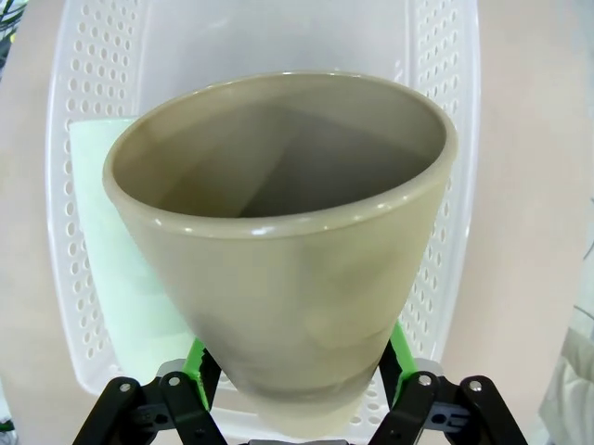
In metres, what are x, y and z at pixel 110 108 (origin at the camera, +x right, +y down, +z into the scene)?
(-0.125, -0.083, 0.190)

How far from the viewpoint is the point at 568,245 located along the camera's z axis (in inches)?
8.15

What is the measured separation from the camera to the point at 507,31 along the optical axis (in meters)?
0.196

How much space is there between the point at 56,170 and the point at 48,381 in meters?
0.261

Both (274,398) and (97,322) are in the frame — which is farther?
(97,322)

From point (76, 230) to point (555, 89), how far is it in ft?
1.178

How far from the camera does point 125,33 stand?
0.185 meters

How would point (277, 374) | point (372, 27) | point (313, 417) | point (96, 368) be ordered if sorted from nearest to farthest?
point (277, 374), point (313, 417), point (96, 368), point (372, 27)

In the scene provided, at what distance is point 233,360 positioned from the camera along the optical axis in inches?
3.57

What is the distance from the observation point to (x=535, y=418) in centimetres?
22.1

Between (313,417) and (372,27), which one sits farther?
(372,27)

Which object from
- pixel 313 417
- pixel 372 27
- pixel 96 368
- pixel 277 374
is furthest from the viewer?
pixel 372 27

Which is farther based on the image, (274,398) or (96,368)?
(96,368)

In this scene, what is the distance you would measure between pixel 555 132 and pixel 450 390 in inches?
9.04

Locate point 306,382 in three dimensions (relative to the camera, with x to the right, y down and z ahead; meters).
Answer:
(0.003, 0.045, 0.094)

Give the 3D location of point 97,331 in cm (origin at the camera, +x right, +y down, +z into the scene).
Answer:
(-13.1, 6.4, 18.6)

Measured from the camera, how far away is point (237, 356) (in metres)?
0.088

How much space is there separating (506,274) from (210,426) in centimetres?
22.5

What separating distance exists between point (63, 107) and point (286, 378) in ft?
0.582

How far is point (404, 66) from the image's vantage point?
0.208 metres

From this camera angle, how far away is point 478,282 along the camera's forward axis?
0.217 m

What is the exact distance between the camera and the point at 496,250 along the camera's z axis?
21.4cm

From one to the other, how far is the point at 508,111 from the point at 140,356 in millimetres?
288
